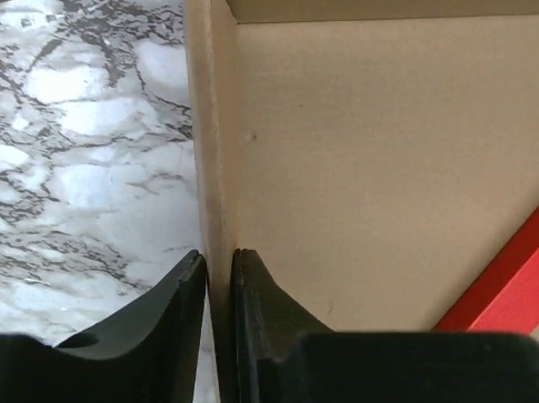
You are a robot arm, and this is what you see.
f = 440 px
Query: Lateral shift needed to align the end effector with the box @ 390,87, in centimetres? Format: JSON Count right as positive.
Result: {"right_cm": 6.4}
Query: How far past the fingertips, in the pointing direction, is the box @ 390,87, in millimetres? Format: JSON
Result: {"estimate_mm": 55}
